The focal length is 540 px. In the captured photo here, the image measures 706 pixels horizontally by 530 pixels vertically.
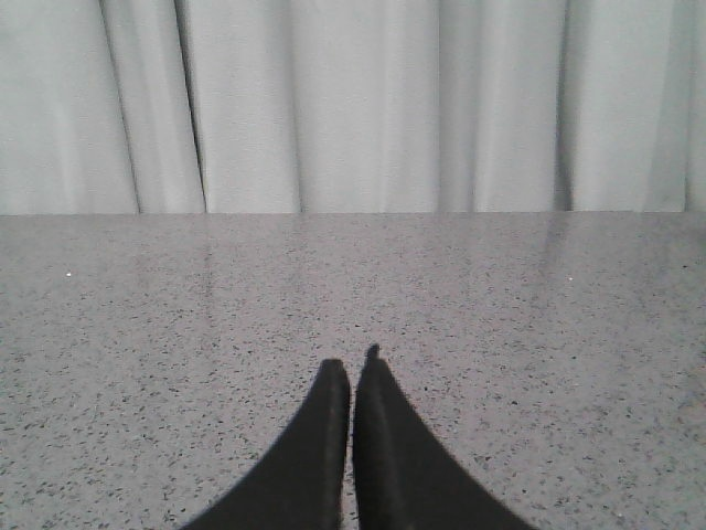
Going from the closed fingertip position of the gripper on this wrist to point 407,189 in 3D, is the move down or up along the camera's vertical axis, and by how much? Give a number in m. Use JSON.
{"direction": "up", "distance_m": 0.092}

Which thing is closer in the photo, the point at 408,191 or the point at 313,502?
the point at 313,502

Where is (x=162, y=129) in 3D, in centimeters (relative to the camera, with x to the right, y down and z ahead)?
(-19.7, -11.7, 56.5)

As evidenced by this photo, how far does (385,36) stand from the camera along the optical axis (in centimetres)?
54.2

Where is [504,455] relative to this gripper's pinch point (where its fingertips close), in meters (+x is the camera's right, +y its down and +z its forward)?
(0.068, 0.063, 0.131)

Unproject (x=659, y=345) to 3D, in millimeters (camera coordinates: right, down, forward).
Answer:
(189, 63, 340)

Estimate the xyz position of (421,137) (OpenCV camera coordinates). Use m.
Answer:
(0.073, -0.112, 0.579)

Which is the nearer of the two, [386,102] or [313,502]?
[313,502]

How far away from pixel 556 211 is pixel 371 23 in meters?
0.293

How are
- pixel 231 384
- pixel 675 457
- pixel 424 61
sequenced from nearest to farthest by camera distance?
pixel 675 457 → pixel 231 384 → pixel 424 61

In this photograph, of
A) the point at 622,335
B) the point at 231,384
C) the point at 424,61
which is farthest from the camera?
the point at 424,61

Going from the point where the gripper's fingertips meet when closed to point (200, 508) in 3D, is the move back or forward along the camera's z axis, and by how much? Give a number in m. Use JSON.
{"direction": "forward", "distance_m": 0.103}

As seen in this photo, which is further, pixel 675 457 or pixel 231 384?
pixel 231 384

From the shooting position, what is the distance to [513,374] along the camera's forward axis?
1.007ft

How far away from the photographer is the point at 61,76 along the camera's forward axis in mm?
542

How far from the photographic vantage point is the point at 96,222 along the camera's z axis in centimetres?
57.9

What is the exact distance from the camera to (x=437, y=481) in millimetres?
71

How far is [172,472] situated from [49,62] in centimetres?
46.5

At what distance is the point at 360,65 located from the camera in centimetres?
57.7

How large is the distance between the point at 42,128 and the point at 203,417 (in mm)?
438

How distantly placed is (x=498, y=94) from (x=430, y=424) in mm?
403

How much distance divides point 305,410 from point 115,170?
0.557 m

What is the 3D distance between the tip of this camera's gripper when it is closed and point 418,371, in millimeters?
202

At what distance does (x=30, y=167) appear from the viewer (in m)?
0.587

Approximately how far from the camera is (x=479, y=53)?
0.575 m

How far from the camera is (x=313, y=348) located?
13.12 inches

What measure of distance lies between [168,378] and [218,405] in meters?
0.042
